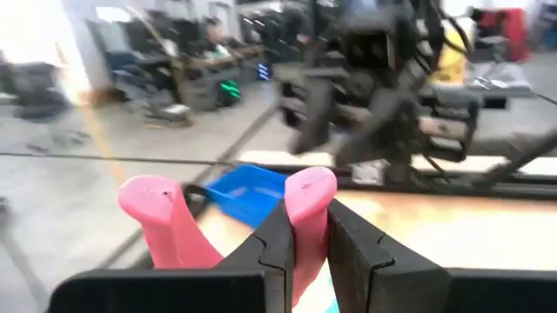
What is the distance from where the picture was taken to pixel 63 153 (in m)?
3.503

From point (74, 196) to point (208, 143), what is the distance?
1.397 metres

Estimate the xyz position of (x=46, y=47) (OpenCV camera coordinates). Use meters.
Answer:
(-3.665, -1.754, 4.365)

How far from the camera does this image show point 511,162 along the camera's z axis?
1.517ft

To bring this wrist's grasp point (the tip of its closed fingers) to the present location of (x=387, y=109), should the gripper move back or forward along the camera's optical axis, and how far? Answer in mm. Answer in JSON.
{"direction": "forward", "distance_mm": 102}

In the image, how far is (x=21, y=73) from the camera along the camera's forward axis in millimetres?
3619

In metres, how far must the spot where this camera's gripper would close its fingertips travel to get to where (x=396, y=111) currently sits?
0.139

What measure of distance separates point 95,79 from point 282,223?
622.3cm

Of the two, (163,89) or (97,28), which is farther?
(97,28)

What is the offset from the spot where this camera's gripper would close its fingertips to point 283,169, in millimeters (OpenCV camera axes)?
(-4, 5, 531)

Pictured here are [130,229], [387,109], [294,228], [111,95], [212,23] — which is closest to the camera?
[294,228]

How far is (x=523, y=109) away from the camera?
118.90 inches

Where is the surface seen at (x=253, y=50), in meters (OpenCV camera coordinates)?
(-0.500, -2.009, 5.207)

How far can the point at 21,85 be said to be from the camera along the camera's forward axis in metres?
3.607

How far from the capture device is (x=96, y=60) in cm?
504.9

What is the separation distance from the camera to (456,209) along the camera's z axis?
46.8 cm

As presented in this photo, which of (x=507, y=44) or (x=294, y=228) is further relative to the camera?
(x=507, y=44)

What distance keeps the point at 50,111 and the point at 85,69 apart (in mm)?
1476

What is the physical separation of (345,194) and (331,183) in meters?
0.470

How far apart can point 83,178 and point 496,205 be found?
3.288 m

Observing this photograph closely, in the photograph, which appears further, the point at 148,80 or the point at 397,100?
the point at 148,80

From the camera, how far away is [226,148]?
312.5 centimetres

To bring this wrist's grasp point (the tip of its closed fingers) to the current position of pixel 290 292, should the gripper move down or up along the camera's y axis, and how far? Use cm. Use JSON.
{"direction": "down", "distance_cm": 1.8}

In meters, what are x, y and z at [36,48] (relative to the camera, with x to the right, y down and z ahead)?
(-3.700, -1.682, 4.222)

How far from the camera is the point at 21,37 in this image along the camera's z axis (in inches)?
159.46

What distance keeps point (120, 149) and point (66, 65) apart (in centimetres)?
248.7

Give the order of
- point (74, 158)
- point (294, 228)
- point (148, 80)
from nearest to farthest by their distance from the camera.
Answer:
point (294, 228) → point (74, 158) → point (148, 80)
